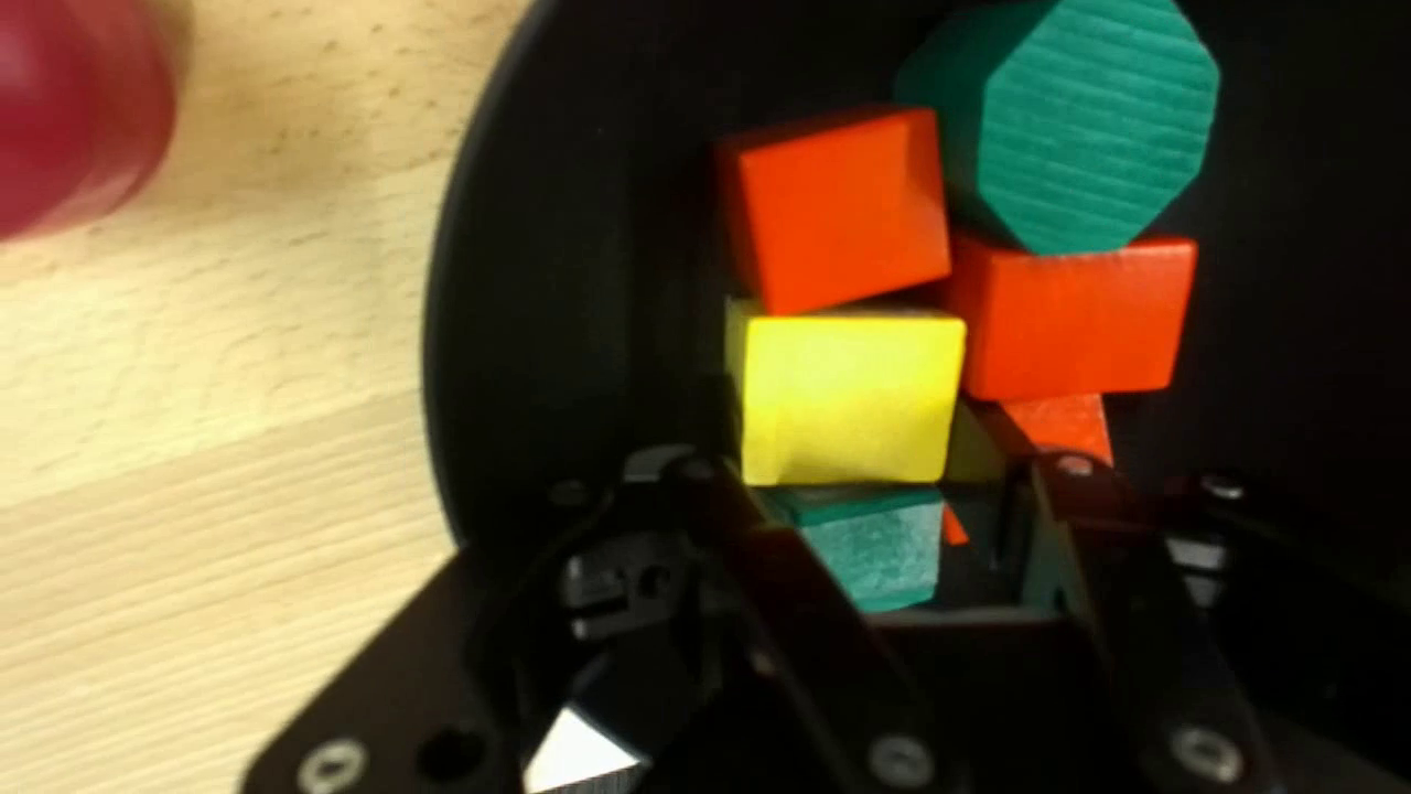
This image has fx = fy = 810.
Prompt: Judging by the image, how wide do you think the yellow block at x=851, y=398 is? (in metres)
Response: 0.038 m.

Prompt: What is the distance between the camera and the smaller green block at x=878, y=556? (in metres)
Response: 0.143 m.

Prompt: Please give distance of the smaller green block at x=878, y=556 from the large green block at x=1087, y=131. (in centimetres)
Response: 7.5 cm.

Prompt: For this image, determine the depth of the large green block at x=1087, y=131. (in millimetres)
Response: 116 mm.

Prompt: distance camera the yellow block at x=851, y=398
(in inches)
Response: 5.4 in.

